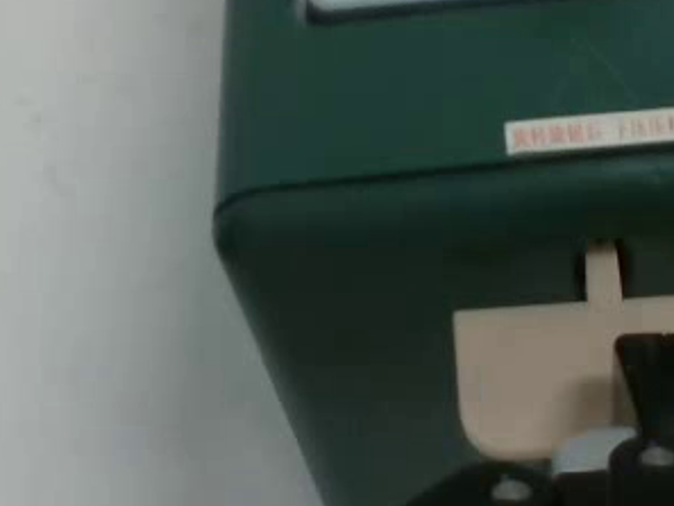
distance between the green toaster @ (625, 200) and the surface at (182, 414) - 20.2 centimeters
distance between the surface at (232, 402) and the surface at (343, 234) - 17.5 centimeters
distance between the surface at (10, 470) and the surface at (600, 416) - 22.4 centimeters
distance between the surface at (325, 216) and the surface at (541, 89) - 4.1 centimeters
